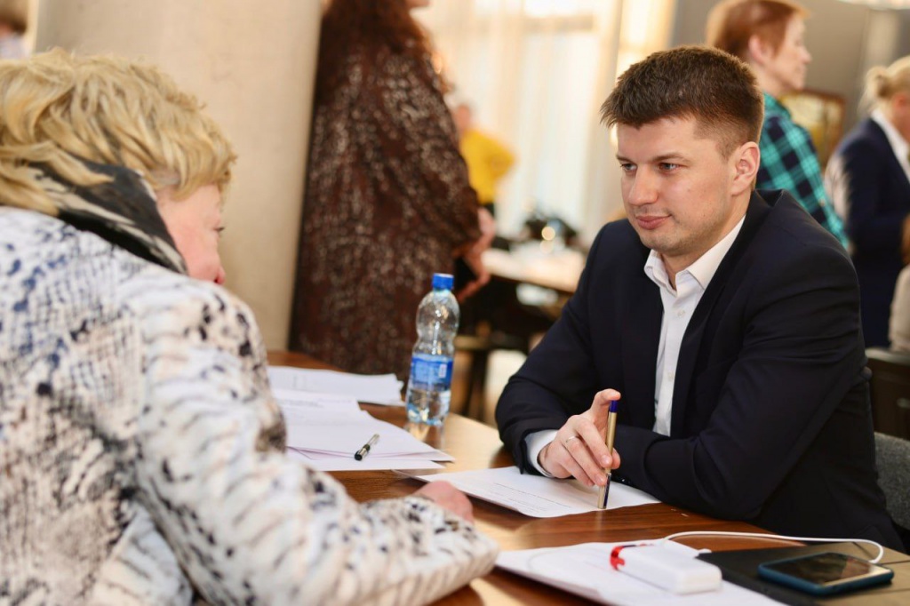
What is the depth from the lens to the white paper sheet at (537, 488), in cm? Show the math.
Opposite edges: (422, 475), (633, 506)
Actual size across the view ≈ 32.7 cm
Apparent size = sqrt((633 - 422)^2 + (506 - 475)^2) = 213 px
Focal length ≈ 1020 px
Depth = focal length * actual size / apparent size = 1020 * 32.7 / 213 = 156.6 cm
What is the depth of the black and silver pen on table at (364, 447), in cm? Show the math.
Opposite edges: (354, 460), (379, 436)
Actual size across the view ≈ 5.6 cm
Apparent size = sqrt((379 - 354)^2 + (460 - 436)^2) = 35 px
Depth = focal length * actual size / apparent size = 1020 * 5.6 / 35 = 163.2 cm
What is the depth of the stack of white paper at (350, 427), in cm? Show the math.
Opposite edges: (287, 440), (451, 458)
Actual size across the view ≈ 28.1 cm
Apparent size = sqrt((451 - 287)^2 + (458 - 440)^2) = 165 px
Depth = focal length * actual size / apparent size = 1020 * 28.1 / 165 = 173.7 cm
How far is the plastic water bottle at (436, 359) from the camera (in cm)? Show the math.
Opposite edges: (442, 273), (425, 425)
Actual size across the view ≈ 31.1 cm
Apparent size = sqrt((442 - 425)^2 + (425 - 273)^2) = 153 px
Depth = focal length * actual size / apparent size = 1020 * 31.1 / 153 = 207.3 cm
